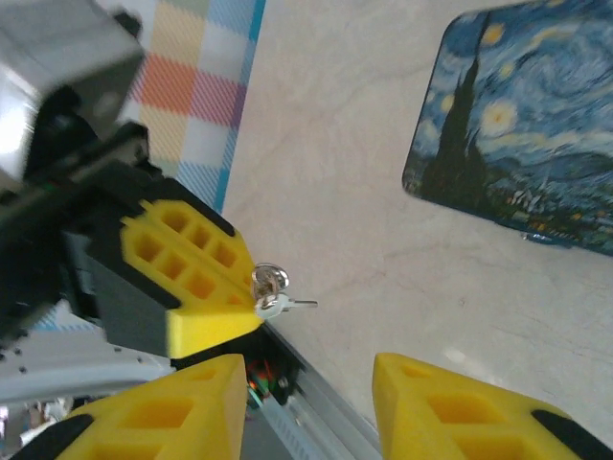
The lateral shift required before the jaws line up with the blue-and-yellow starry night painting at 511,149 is 12.2 cm to the right.
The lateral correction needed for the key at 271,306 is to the left.
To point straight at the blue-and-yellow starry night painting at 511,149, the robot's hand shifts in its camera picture up.
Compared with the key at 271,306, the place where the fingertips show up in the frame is lower.
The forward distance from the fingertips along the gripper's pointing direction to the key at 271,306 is 5.0 cm.
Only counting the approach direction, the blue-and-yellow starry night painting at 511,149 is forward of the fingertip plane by 15.4 cm.
